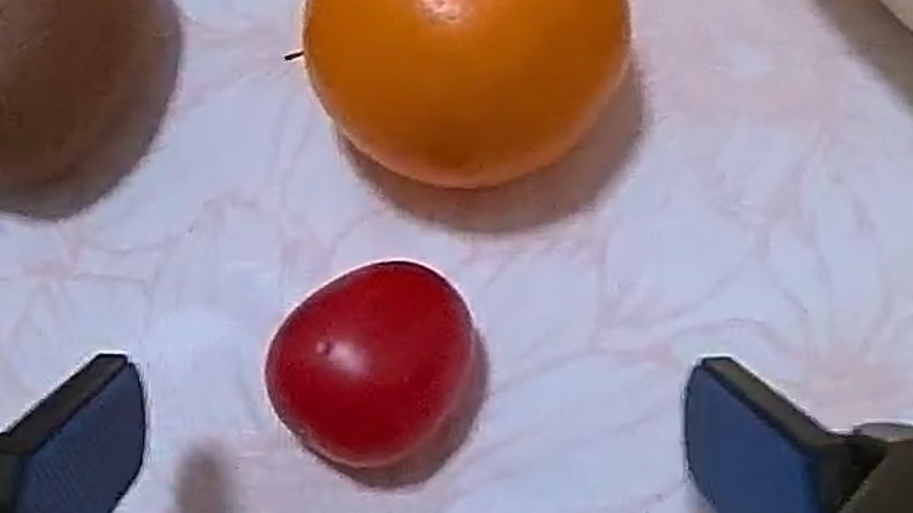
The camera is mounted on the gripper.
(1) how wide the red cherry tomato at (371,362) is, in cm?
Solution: about 3 centimetres
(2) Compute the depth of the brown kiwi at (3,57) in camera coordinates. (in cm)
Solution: about 20 centimetres
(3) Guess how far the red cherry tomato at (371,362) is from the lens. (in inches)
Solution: about 7 inches
